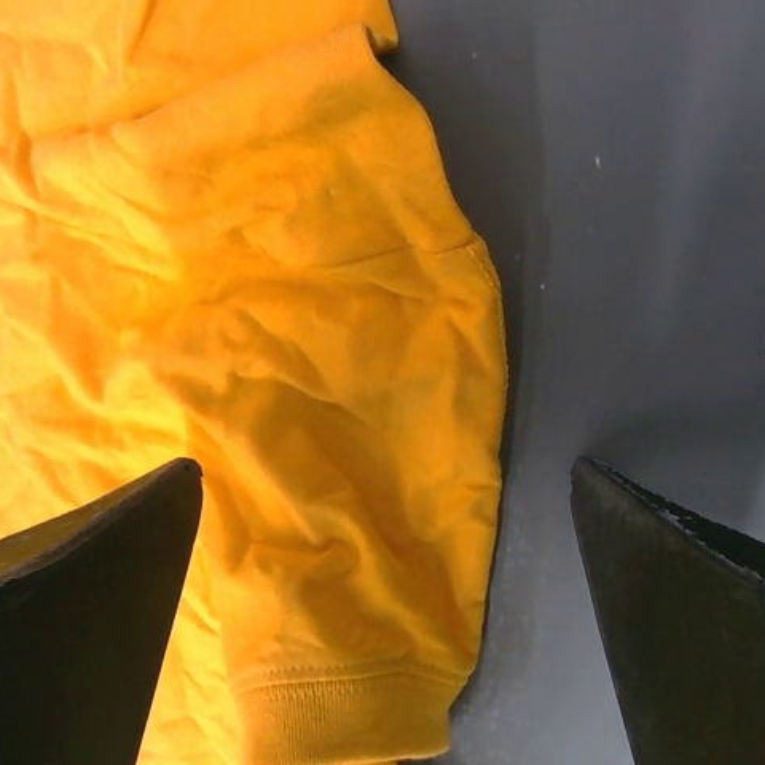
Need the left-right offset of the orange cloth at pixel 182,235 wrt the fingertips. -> left 5.2 cm
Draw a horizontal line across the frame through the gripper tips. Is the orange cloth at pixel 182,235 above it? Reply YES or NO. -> YES
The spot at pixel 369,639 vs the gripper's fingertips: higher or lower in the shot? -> lower
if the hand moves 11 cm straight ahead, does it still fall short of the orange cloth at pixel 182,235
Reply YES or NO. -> NO
